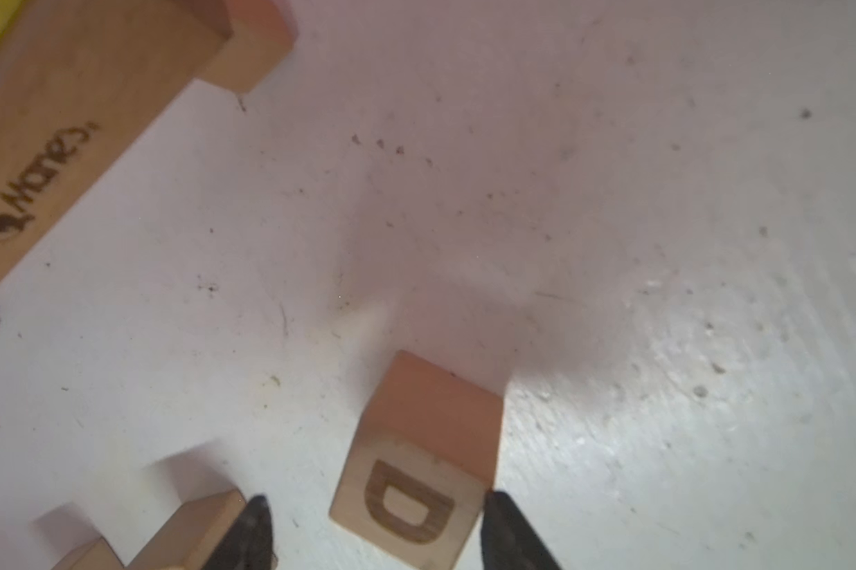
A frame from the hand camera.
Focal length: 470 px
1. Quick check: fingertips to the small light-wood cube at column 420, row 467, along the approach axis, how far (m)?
0.007
